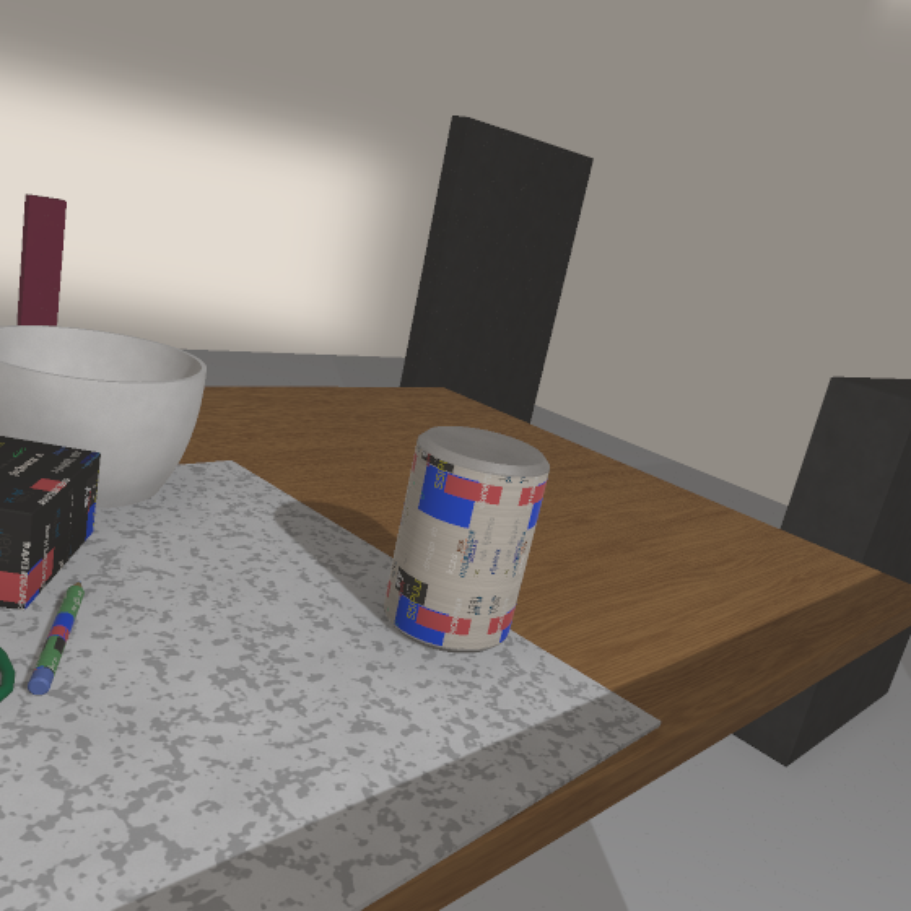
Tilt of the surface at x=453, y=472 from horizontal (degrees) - 89 deg
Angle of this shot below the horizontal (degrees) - 16 deg
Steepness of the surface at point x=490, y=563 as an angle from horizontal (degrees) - 90 deg
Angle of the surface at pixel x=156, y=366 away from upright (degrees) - 3 deg
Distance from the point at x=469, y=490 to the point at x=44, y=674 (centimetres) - 21 cm
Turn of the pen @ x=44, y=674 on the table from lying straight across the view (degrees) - 76 deg
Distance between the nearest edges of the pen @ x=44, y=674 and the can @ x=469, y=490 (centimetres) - 16 cm
